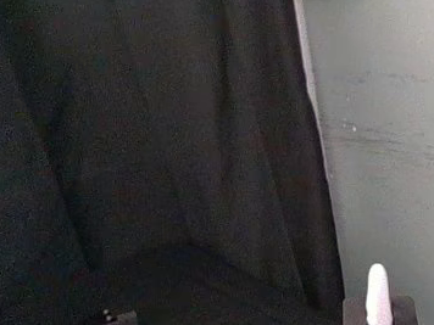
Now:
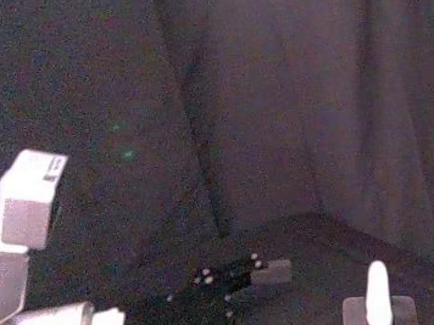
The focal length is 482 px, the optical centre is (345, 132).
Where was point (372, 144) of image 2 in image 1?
[233, 178]
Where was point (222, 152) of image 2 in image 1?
[89, 195]
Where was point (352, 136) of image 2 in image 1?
[215, 172]
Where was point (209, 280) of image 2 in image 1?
out of view
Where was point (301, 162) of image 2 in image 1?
[167, 198]
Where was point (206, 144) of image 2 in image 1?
[73, 189]
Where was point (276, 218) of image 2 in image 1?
[145, 249]
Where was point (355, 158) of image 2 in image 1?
[218, 191]
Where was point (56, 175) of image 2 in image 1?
out of view
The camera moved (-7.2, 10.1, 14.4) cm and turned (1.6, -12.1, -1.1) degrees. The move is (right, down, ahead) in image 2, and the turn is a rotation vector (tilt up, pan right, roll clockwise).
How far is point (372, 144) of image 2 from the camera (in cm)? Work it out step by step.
In image 1: (233, 178)
Lens distortion: small
With the camera's turn undone = (233, 178) rotated by (-1.6, 12.1, 1.1) degrees = (336, 189)
Disparity in y = 189 - 144 = 45 px
Pixels from centre = 189 - 132 = 57 px
Depth = (focal length × move down - pixels from centre × move ahead) / disparity = (482 × 10.1 - 57 × 14.4) / 45 = (4868.2 - 820.8) / 45 = 4047.4 / 45 = 89.9 cm
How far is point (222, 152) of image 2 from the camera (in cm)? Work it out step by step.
In image 1: (89, 195)
Lens distortion: small
With the camera's turn undone = (89, 195) rotated by (-1.6, 12.1, 1.1) degrees = (206, 199)
Disparity in y = 199 - 152 = 47 px
Pixels from centre = 199 - 132 = 67 px
Depth = (focal length × move down - pixels from centre × move ahead) / disparity = (482 × 10.1 - 67 × 14.4) / 47 = (4868.2 - 964.8) / 47 = 3903.4 / 47 = 83.1 cm
